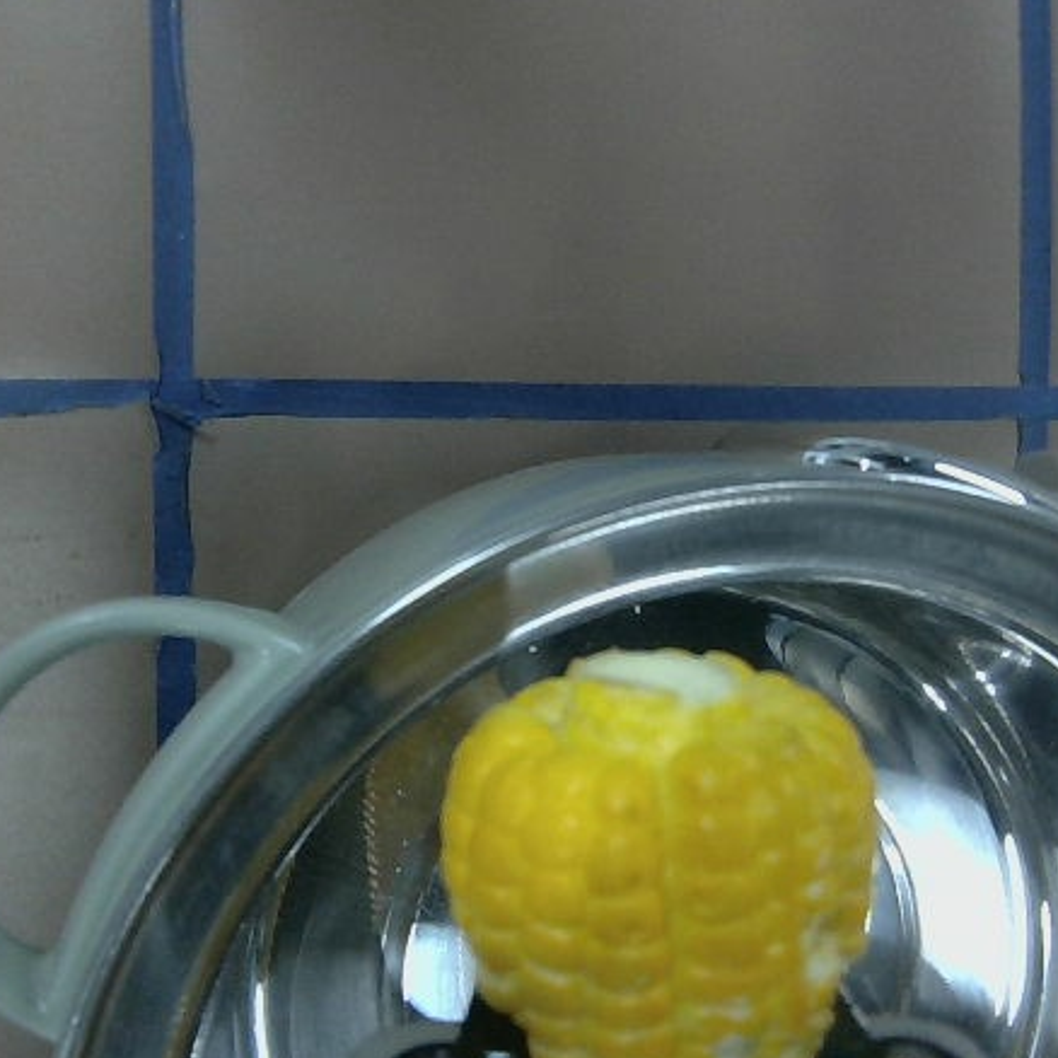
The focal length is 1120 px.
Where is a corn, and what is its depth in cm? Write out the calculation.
Position in the image: (658, 820)
Edges: (450, 898), (868, 898)
Size in the image = 868 − 450 = 418 px
Actual size ≈ 4.5 cm
Distance = focal length × actual size / size in the image = 1120 × 4.5 / 418 = 12.1 cm
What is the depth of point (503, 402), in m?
0.30
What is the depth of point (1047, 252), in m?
0.32
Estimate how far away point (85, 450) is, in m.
0.28
